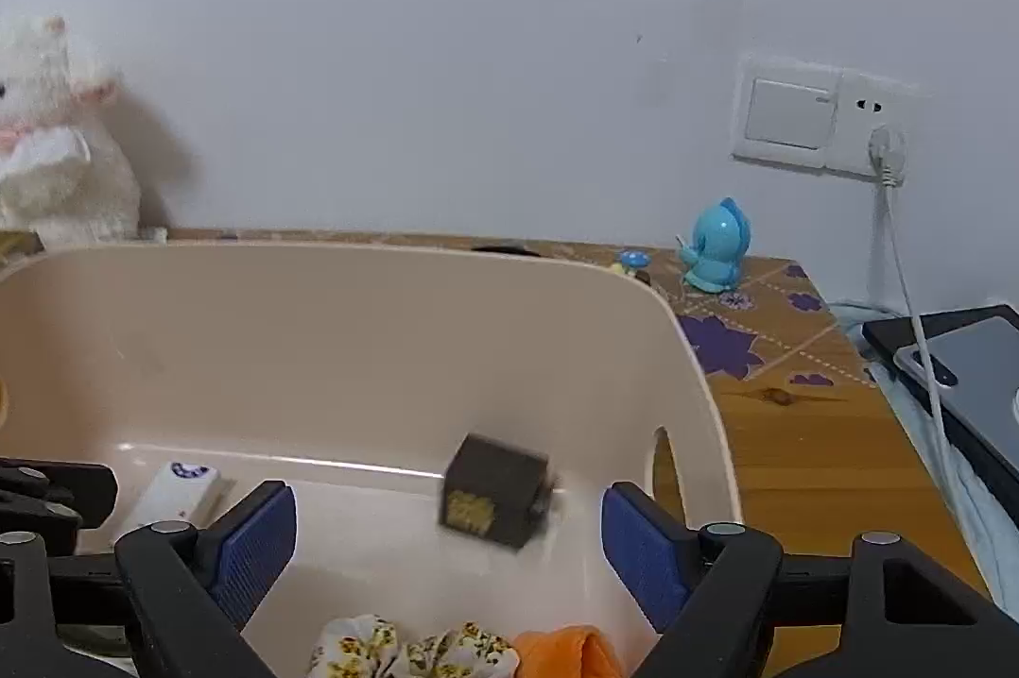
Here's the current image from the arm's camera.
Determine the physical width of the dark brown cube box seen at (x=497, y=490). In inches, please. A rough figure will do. 2 in
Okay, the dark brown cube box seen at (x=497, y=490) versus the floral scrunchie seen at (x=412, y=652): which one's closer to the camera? The floral scrunchie
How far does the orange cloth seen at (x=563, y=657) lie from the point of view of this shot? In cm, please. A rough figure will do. 23 cm
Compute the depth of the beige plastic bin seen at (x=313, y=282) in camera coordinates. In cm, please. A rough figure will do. 30 cm
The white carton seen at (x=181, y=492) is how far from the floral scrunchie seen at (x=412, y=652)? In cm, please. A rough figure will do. 14 cm
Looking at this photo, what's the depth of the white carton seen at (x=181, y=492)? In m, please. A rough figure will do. 0.31 m
